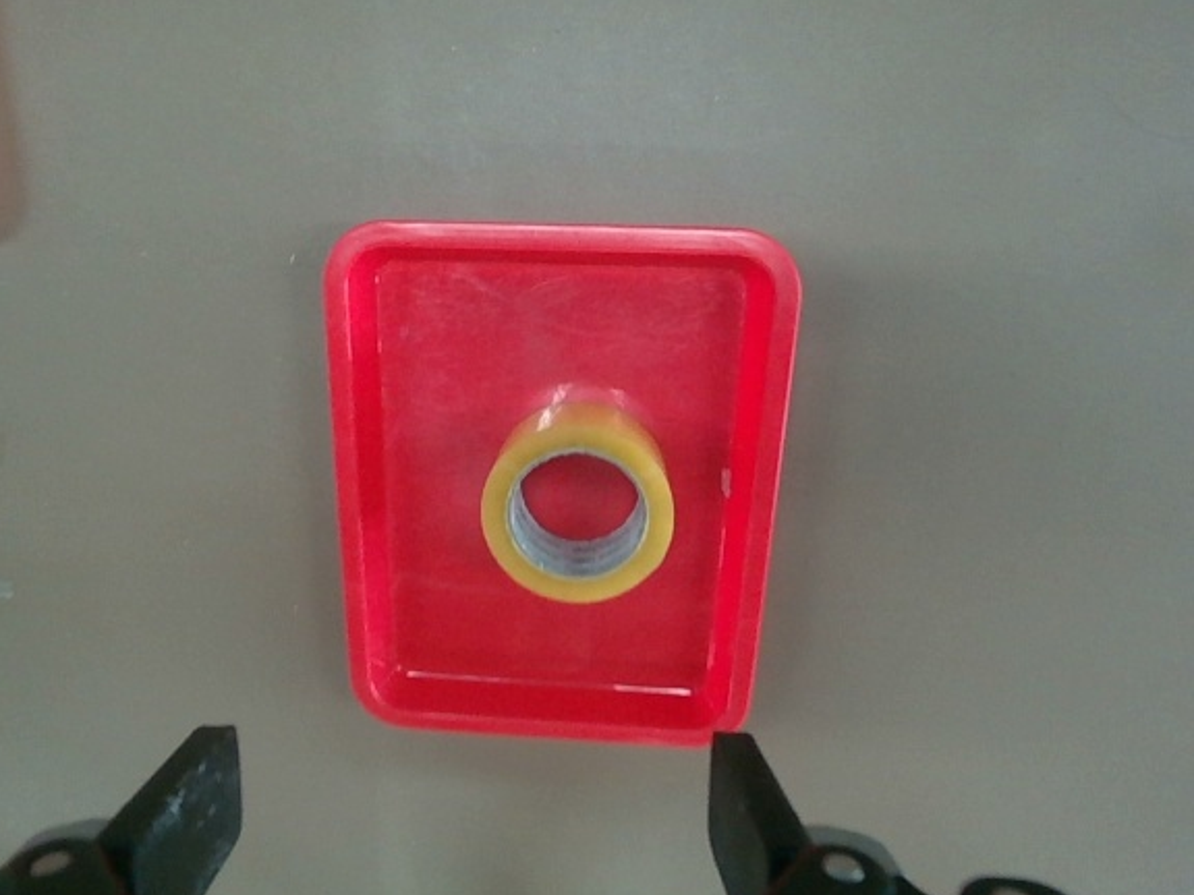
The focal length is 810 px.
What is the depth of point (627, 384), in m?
0.48
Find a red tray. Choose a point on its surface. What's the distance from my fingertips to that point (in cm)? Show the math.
Where the fingertips would meet: at (483, 751), depth: about 16.4 cm
Red tray: at (463, 326), depth: about 48.2 cm
Forward = object depth - fingertip depth = 48.2 - 16.4 = 31.8 cm
Right of the fingertips: about -3.3 cm
Down from the fingertips: about -13.9 cm
Distance = sqrt(forward^2 + right^2 + down^2) = sqrt(31.8^2 + (-3.3)^2 + (-13.9)^2) = 34.9 cm
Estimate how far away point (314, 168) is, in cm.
46.0
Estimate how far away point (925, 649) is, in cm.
52.5
